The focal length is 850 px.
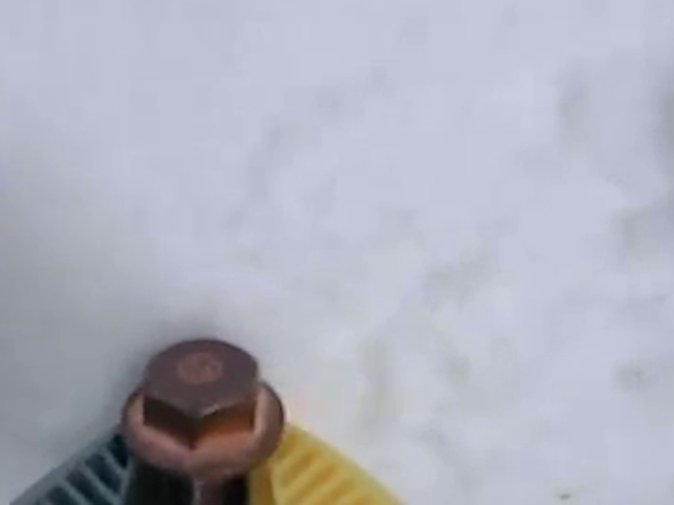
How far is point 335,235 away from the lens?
0.112 meters

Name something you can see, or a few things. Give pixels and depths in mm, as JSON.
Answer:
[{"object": "bolt", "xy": [203, 410], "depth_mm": 102}]

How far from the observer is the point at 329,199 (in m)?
0.110

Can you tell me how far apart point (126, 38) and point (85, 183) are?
0.74 inches

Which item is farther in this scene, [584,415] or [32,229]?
[584,415]

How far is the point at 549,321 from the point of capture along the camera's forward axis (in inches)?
4.74

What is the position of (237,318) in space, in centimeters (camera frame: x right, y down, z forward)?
(-1.4, 0.9, 11.5)

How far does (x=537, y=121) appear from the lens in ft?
0.357

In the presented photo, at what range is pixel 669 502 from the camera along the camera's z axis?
5.33 inches

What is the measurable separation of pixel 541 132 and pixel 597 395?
41mm

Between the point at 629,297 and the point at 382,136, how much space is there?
0.042 meters

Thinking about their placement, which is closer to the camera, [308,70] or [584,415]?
[308,70]

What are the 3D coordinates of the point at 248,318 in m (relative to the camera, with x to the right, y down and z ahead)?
(-0.012, 0.009, 0.115)

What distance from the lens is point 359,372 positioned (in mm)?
121

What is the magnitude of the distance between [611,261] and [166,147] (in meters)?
0.061

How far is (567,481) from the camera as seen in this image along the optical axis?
13.2 cm

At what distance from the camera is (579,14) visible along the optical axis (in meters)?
0.104

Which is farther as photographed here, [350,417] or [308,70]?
[350,417]
